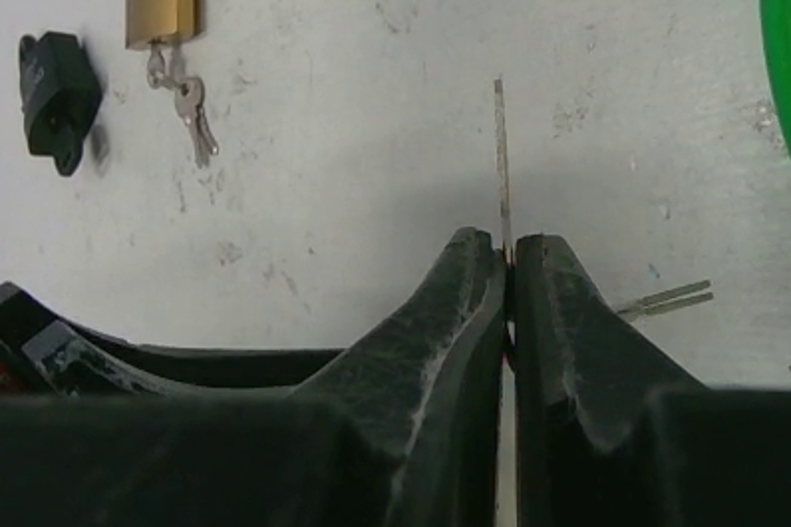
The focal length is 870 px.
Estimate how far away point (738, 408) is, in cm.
3.4
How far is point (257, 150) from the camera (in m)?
0.37
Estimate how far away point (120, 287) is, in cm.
46.1
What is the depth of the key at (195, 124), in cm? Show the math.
Real span: about 4.4 cm
Edge pixels: (185, 77), (205, 165)
Apparent span = sqrt((205 - 185)^2 + (165 - 77)^2) = 90 px
Distance from the camera = focal length * real span / apparent span = 870 * 4.4 / 90 = 42.5 cm
